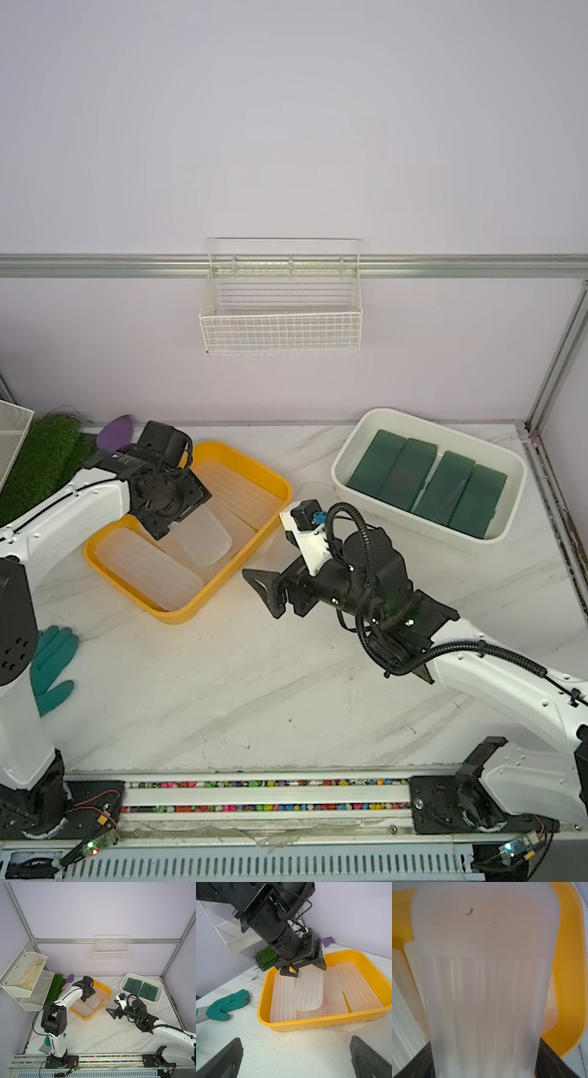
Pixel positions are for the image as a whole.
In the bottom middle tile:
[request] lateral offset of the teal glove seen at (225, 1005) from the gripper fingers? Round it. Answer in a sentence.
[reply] My estimate is 0.27 m to the left.
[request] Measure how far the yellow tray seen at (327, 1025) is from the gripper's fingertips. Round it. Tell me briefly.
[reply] Looks like 0.23 m.
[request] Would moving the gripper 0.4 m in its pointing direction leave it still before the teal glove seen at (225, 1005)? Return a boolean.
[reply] false
